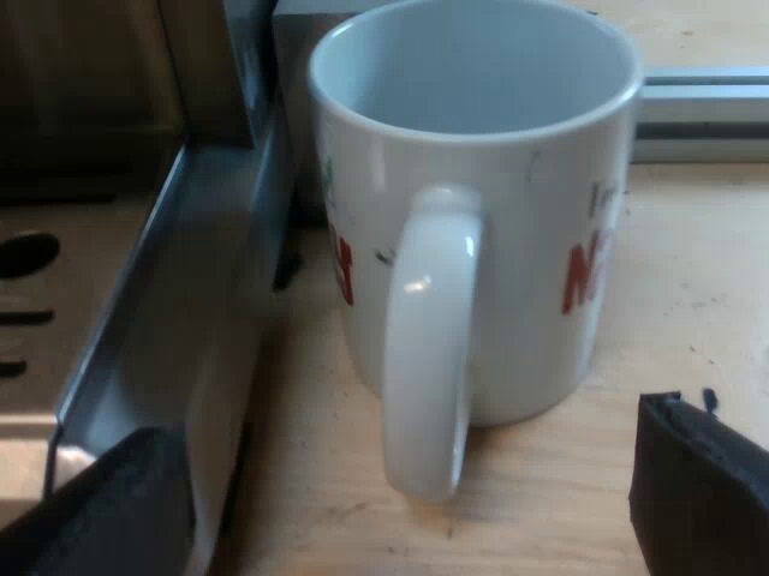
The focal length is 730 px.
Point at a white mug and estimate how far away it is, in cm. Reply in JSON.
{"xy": [482, 217], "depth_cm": 16.2}
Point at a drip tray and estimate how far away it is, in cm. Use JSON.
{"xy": [75, 283], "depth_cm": 18.0}
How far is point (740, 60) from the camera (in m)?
0.39
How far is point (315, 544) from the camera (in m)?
0.19
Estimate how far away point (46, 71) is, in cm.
22.0
